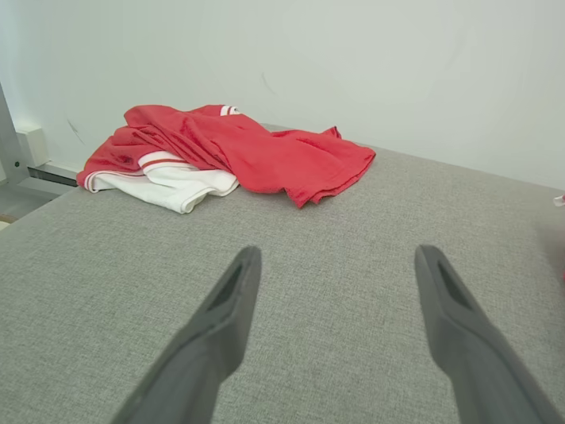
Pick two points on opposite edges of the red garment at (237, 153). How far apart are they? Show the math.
Real span: about 27.9 cm
Edge pixels: (106, 140), (368, 166)
Apparent span = sqrt((368 - 106)^2 + (166 - 140)^2) = 263 px
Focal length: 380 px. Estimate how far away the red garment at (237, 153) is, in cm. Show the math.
Depth = focal length * real span / apparent span = 380 * 27.9 / 263 = 40.3 cm
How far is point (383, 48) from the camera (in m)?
0.624
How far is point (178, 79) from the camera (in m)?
0.740
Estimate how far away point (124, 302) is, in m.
0.257
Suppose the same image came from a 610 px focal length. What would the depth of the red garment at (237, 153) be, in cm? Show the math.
Depth = focal length * real span / apparent span = 610 * 27.9 / 263 = 64.7 cm
